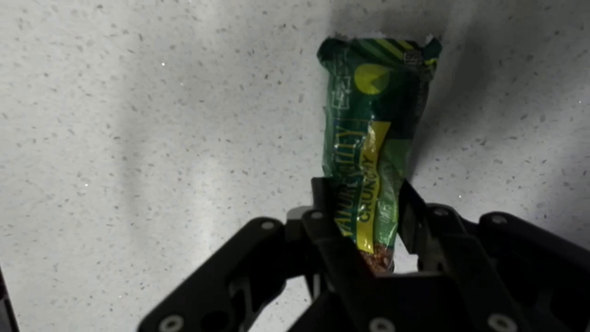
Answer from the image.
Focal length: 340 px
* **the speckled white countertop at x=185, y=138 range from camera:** 7 inches
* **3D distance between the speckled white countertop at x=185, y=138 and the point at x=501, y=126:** 7 inches
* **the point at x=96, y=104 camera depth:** 7 inches
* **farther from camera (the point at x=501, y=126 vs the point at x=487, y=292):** the point at x=501, y=126
